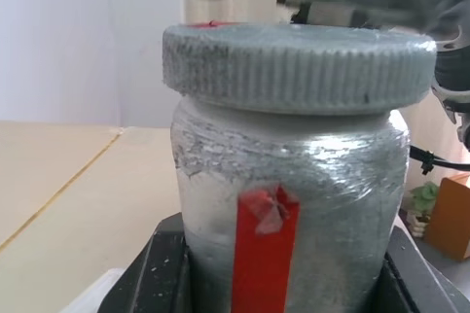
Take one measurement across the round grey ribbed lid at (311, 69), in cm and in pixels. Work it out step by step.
True size ~ 4.4 cm
Edges: (163, 64), (432, 74)
Size in the image = sqrt((432 - 163)**2 + (74 - 64)**2) = 269 px
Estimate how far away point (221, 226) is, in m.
0.065
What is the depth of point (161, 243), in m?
0.076
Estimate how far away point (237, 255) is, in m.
0.063
